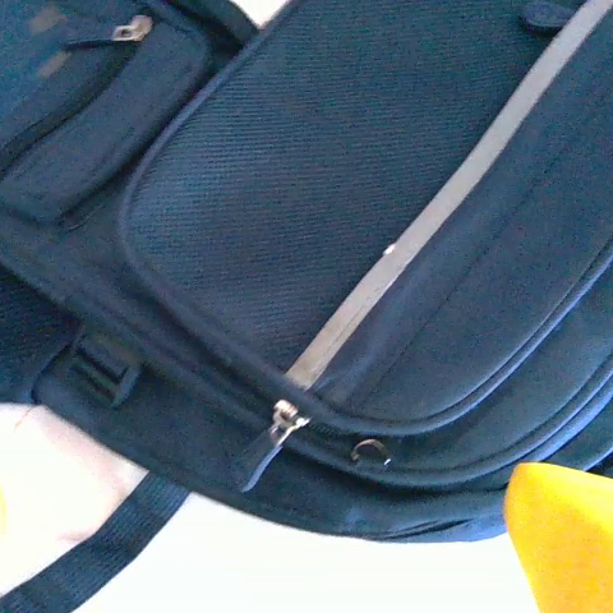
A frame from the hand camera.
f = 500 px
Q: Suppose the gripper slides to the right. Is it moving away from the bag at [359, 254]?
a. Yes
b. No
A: b
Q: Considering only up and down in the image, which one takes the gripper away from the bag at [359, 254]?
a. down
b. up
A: a
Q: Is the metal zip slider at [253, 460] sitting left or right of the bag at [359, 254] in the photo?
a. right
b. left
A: b
